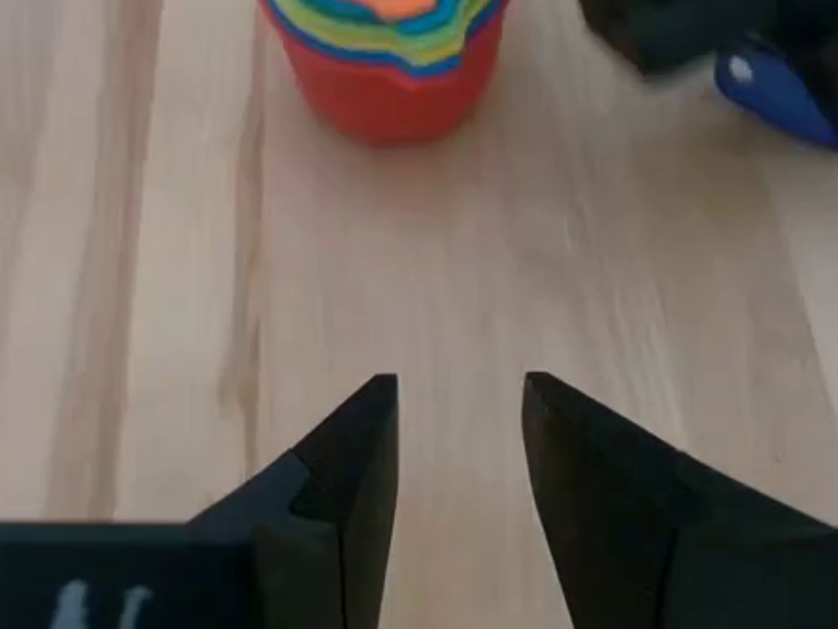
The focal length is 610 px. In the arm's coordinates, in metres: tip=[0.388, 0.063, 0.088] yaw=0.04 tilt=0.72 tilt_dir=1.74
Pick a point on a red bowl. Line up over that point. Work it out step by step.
Red bowl: at (382, 106)
Going straight down, the gripper lands at: (465, 450)
Error right in the picture ≈ -0.023 m
Error up in the picture ≈ 0.107 m
Picture right, in the arm's axes = (cos(yaw), sin(yaw)) = (cos(0.04), sin(0.04)) = (0.999, 0.040)
Picture up, in the arm's axes = (-sin(yaw), cos(yaw)) = (-0.040, 0.999)
Move = error right × picture right + error up × picture up = -0.023 × (0.999, 0.040) + 0.107 × (-0.040, 0.999) = (-0.027, 0.106) m
Target = tip + move = (0.388, 0.063) + (-0.027, 0.106) = (0.361, 0.169) m
Length of the move = √((-0.027)² + 0.106²) = 0.109 m
Lined up before the move (within 0.02 m)? 0.109 ≥ 0.02, so no
